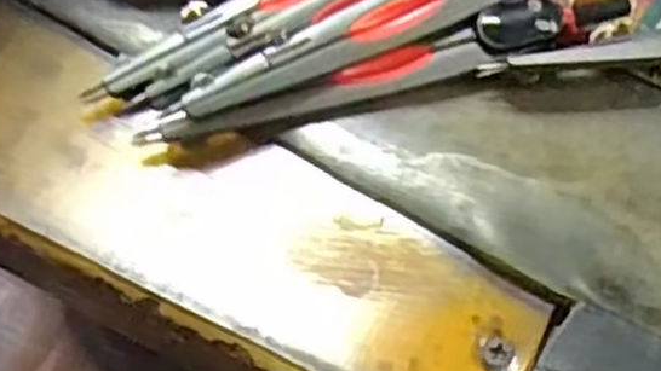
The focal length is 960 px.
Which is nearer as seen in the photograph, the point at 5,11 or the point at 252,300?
the point at 252,300

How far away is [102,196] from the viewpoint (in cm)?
24.6

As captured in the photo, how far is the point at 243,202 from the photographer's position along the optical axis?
0.796ft

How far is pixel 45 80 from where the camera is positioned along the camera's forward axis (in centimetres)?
26.3

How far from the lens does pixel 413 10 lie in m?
0.252

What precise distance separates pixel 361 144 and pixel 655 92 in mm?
80

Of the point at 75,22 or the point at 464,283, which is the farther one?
the point at 75,22

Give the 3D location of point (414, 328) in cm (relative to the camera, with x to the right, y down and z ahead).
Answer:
(2.0, 3.3, 22.2)

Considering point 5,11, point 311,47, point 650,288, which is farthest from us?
point 5,11

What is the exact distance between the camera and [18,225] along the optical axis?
0.799 feet

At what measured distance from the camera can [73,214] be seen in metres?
0.243

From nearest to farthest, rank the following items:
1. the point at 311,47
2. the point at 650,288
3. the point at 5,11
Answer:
the point at 650,288, the point at 311,47, the point at 5,11

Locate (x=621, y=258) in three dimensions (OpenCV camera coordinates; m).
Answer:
(0.069, 0.017, 0.225)

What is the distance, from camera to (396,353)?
0.219 m

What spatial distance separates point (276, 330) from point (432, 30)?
8.9 cm

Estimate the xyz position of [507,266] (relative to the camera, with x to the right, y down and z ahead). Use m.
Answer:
(0.042, 0.019, 0.224)

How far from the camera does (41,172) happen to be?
24.9 centimetres

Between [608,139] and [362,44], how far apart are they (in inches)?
2.67

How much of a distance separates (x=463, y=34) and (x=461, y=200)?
47 millimetres

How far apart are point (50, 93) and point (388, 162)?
90 mm

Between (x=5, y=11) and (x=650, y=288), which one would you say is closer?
(x=650, y=288)

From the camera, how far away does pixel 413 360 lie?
8.62 inches

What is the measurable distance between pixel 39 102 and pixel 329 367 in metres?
0.107
